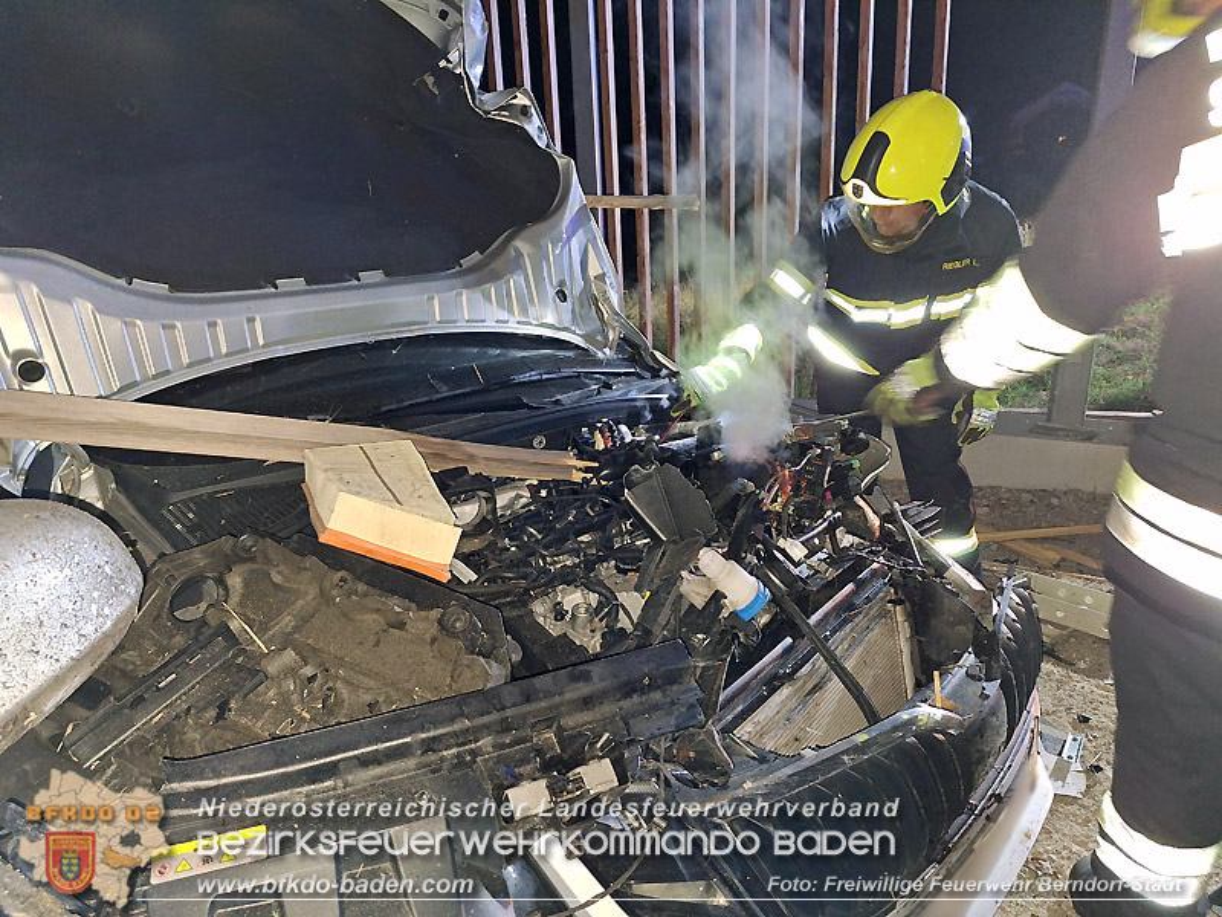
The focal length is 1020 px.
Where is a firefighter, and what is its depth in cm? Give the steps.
Location: (911, 288)
Endpoints: (901, 100), (947, 554)
Size in the image = √((947 - 901)² + (554 - 100)²) = 456 px
Physical size ≈ 137.8 cm
Depth = focal length · physical size / size in the image = 1020 · 137.8 / 456 = 308.2 cm
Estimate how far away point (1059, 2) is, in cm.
417.3
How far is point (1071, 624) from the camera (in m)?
3.041
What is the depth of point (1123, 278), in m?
1.708
